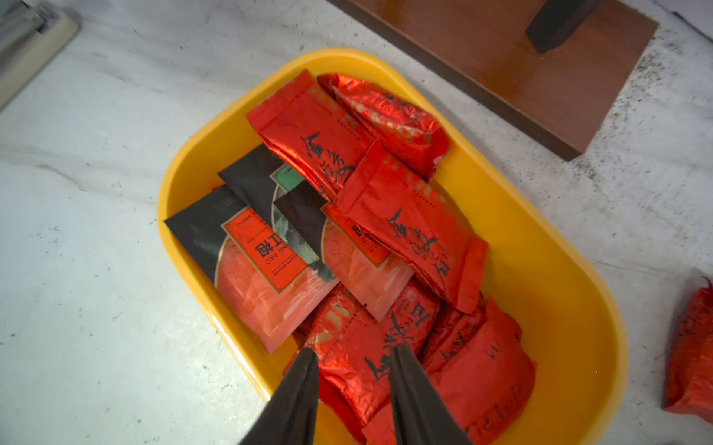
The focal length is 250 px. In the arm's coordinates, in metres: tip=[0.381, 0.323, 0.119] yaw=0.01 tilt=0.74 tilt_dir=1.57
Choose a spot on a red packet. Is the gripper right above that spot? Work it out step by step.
Red packet: at (350, 340)
Where the gripper would land: (353, 340)
Error right in the picture ≈ -0.002 m
Error up in the picture ≈ 0.000 m
Picture right, in the arm's axes = (cos(yaw), sin(yaw)) = (cos(0.01), sin(0.01)) = (1.000, 0.010)
Picture up, in the arm's axes = (-sin(yaw), cos(yaw)) = (-0.010, 1.000)
Move = error right × picture right + error up × picture up = -0.002 × (1.000, 0.010) + 0.000 × (-0.010, 1.000) = (-0.002, 0.000) m
Goal = tip + move = (0.381, 0.323) + (-0.002, 0.000) = (0.379, 0.323) m
Distance to move = √((-0.002)² + 0.000²) = 0.002 m
Lined up (within 0.02 m)? 0.002 < 0.02, so yes
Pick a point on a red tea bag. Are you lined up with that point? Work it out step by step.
Red tea bag: at (310, 132)
Where the gripper would land: (353, 340)
Error right in the picture ≈ -0.026 m
Error up in the picture ≈ 0.108 m
Picture right, in the arm's axes = (cos(yaw), sin(yaw)) = (cos(0.01), sin(0.01)) = (1.000, 0.010)
Picture up, in the arm's axes = (-sin(yaw), cos(yaw)) = (-0.010, 1.000)
Move = error right × picture right + error up × picture up = -0.026 × (1.000, 0.010) + 0.108 × (-0.010, 1.000) = (-0.027, 0.108) m
Goal = tip + move = (0.381, 0.323) + (-0.027, 0.108) = (0.354, 0.431) m
Distance to move = √((-0.027)² + 0.108²) = 0.111 m
Lined up (within 0.02 m)? 0.111 ≥ 0.02, so no
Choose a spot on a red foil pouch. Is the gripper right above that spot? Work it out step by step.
Red foil pouch: at (409, 130)
Where the gripper would land: (353, 340)
Error right in the picture ≈ 0.032 m
Error up in the picture ≈ 0.109 m
Picture right, in the arm's axes = (cos(yaw), sin(yaw)) = (cos(0.01), sin(0.01)) = (1.000, 0.010)
Picture up, in the arm's axes = (-sin(yaw), cos(yaw)) = (-0.010, 1.000)
Move = error right × picture right + error up × picture up = 0.032 × (1.000, 0.010) + 0.109 × (-0.010, 1.000) = (0.031, 0.109) m
Goal = tip + move = (0.381, 0.323) + (0.031, 0.109) = (0.412, 0.432) m
Distance to move = √(0.031² + 0.109²) = 0.113 m
Lined up (within 0.02 m)? 0.113 ≥ 0.02, so no
